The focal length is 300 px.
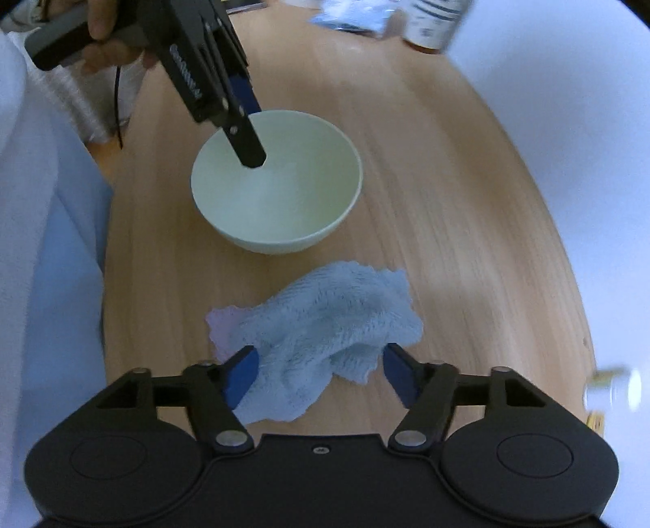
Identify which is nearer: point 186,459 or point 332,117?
point 186,459

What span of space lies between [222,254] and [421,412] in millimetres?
206

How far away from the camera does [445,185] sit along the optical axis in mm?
293

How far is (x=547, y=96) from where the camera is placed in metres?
0.242

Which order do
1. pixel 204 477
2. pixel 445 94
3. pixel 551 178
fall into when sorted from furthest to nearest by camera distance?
pixel 445 94 > pixel 551 178 > pixel 204 477

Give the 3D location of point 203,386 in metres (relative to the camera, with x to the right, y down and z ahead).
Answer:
(-0.034, 0.029, 0.078)

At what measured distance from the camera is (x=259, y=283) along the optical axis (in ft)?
0.755

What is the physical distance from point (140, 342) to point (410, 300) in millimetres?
219

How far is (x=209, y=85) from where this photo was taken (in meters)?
0.128

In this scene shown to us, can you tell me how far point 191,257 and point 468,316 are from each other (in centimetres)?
24.0

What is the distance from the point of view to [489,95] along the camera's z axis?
34.6cm

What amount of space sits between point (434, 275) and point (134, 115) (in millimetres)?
400

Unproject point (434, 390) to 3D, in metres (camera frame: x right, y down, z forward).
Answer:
(0.031, 0.030, 0.076)

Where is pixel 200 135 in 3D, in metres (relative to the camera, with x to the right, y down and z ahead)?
(-0.132, -0.160, 0.280)

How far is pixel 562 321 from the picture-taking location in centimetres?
25.4

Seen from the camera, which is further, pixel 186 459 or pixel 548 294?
pixel 548 294

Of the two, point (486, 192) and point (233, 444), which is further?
point (486, 192)

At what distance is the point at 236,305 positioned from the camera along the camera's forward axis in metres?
0.222

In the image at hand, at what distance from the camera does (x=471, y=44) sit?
1.063 ft

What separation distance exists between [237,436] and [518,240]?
1.104 feet

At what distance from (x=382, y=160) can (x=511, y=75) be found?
0.259 metres

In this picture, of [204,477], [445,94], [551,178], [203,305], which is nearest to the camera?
[204,477]

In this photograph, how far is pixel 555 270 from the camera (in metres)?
0.276
